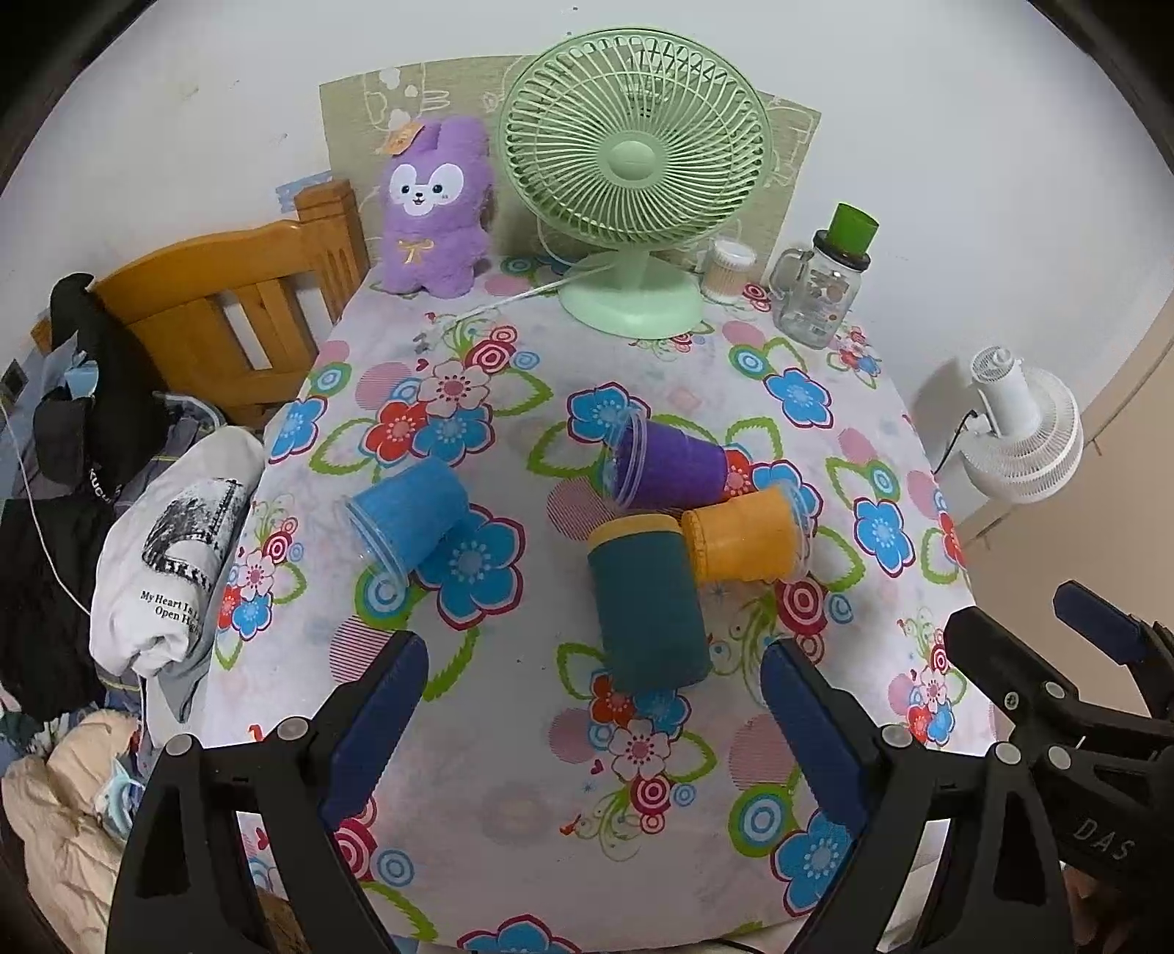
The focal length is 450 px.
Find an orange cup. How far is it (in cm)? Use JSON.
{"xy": [745, 544], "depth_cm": 28.9}
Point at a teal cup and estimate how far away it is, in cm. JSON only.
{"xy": [646, 602], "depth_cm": 26.7}
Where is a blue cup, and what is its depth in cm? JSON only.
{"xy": [408, 514], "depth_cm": 27.7}
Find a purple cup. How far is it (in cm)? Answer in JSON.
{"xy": [672, 467], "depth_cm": 31.2}
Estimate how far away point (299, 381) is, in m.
0.65
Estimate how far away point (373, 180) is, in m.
0.41
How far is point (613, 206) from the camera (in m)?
0.30
